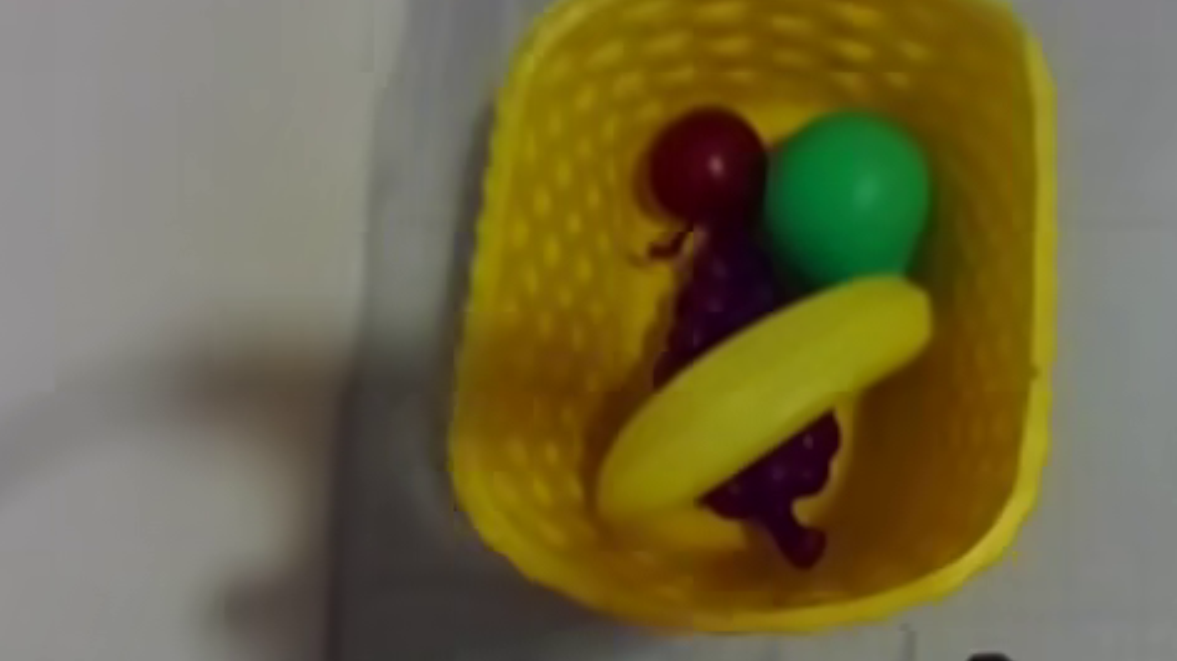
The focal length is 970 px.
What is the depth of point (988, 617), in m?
0.372
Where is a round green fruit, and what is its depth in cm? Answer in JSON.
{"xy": [849, 195], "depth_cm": 32.9}
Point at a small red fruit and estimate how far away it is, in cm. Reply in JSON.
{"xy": [706, 160], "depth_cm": 35.0}
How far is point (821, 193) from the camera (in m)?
0.332
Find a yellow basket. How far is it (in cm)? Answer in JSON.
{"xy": [1008, 362], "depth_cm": 29.4}
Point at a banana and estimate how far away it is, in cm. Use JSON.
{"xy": [756, 387], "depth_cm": 31.5}
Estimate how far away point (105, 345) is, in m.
0.295
